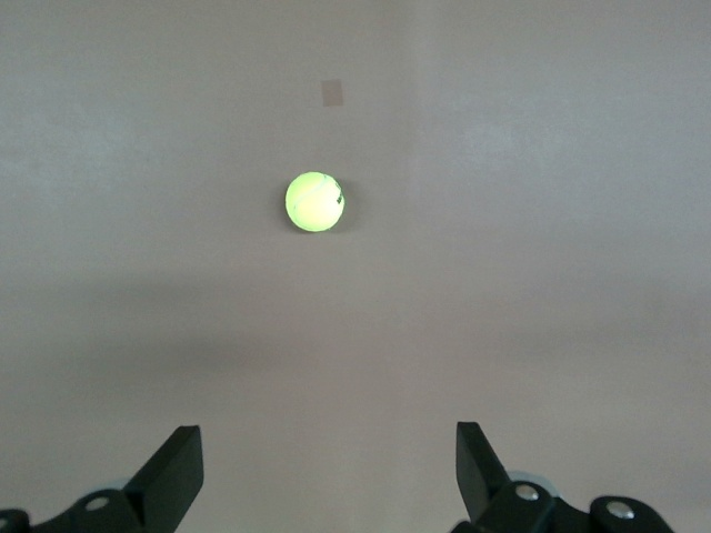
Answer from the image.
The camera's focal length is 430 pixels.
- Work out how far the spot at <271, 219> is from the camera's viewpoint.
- 537 mm
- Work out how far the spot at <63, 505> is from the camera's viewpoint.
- 582 mm
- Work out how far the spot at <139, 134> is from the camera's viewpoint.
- 510 mm
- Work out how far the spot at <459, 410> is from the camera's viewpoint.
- 595 mm
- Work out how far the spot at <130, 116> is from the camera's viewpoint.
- 506 mm
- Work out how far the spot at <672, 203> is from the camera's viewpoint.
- 564 mm
